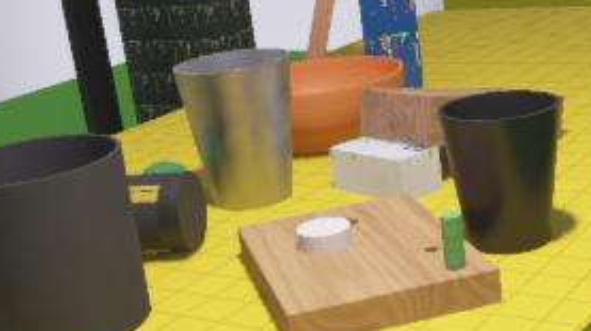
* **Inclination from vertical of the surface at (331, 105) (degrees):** 6
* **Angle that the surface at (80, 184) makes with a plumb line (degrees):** 0
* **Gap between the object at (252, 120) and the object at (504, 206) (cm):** 15.6
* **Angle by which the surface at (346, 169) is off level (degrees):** 90
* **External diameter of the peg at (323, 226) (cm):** 3.3
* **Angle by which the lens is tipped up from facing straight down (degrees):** 74
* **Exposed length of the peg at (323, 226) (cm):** 1.1
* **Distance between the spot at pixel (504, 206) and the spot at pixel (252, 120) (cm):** 22.2
